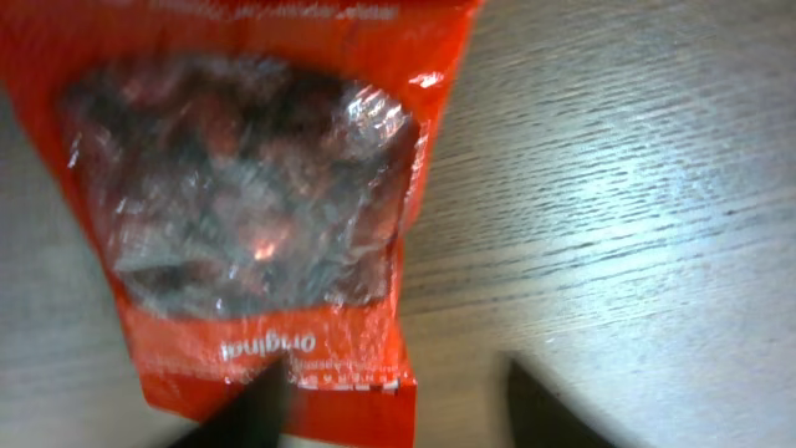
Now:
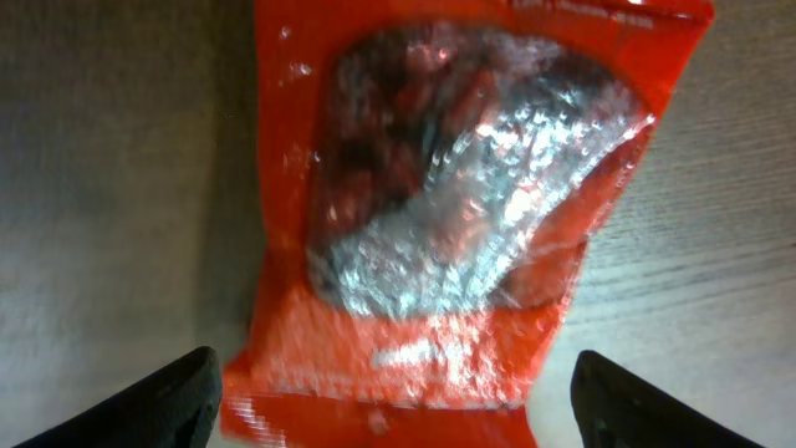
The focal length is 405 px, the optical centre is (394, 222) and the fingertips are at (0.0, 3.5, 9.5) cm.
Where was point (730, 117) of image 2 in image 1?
[601, 81]
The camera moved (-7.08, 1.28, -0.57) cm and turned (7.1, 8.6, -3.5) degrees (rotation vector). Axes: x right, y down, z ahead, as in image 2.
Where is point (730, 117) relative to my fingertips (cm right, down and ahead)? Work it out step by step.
Match in image 1: (601, 81)
Lens distortion: small
With the camera's turn undone = (601, 81) rotated by (-7.1, -8.6, 3.5) degrees = (530, 152)
Disparity in x = 530 - 730 = -200 px
Pixels from centre = 530 - 394 = 136 px
Depth = (focal length * move right - pixels from centre * move ahead) / disparity = (405 * (-7.08) - 136 * (-0.57)) / (-200) = (-2867.4 - (-77.52)) / (-200) = -2789.88 / (-200) = 13.9 cm
Right of the camera ≈ 11.7 cm
Down from the camera ≈ -3.6 cm
From the fingertips = (right, down, depth) - fingertips = (11.7, -3.6, 13.9) - (0.0, 3.5, 9.5) = (11.7, -7.1, 4.4) cm
Between the fingers? no
